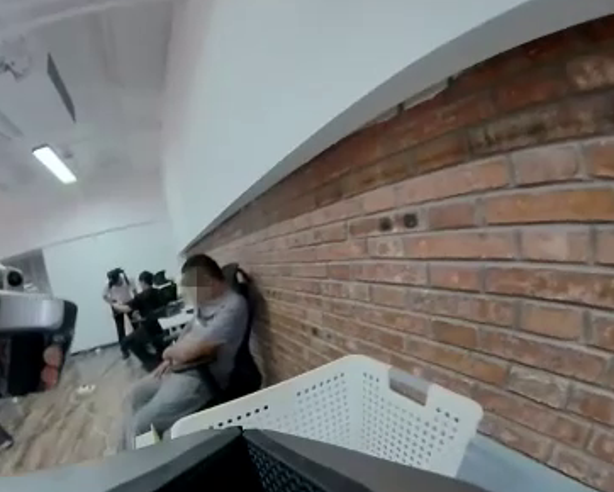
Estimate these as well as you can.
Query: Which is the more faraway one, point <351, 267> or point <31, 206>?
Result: point <31, 206>
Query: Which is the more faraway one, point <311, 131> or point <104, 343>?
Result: point <104, 343>
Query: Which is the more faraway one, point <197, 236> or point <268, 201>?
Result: point <197, 236>
